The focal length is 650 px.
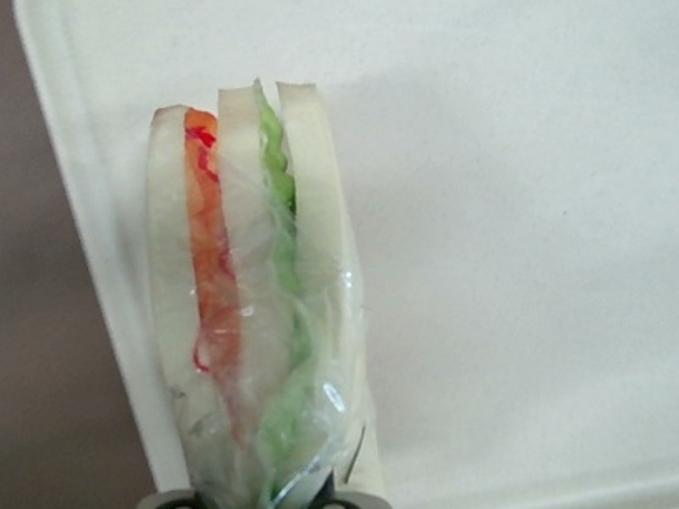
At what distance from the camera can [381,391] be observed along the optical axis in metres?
0.259

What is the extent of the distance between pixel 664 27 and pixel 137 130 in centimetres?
19.3

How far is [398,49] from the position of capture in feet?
0.755

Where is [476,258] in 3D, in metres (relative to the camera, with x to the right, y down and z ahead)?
(0.052, 0.002, 0.248)

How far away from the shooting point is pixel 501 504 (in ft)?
0.890

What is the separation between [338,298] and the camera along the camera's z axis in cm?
14.2

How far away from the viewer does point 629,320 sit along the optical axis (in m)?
0.255

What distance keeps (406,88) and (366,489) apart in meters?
0.149

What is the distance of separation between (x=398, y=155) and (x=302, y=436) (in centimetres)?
13.8

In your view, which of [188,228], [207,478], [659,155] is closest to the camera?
[207,478]

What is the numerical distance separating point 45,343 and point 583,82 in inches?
9.00

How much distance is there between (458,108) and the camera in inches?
9.27

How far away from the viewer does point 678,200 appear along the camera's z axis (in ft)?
0.803

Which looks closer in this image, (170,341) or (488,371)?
(170,341)

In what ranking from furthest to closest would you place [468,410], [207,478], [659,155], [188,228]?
[468,410], [659,155], [188,228], [207,478]

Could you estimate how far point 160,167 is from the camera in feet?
0.506

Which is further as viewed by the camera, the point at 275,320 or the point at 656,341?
the point at 656,341

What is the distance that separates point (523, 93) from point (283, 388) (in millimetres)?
157

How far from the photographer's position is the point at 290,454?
12.2cm

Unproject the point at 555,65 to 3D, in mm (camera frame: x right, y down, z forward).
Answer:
(77, -68, 233)

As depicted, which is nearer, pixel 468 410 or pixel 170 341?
pixel 170 341

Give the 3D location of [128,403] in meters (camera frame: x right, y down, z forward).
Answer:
(-0.086, 0.061, 0.261)

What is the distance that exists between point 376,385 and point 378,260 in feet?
0.168
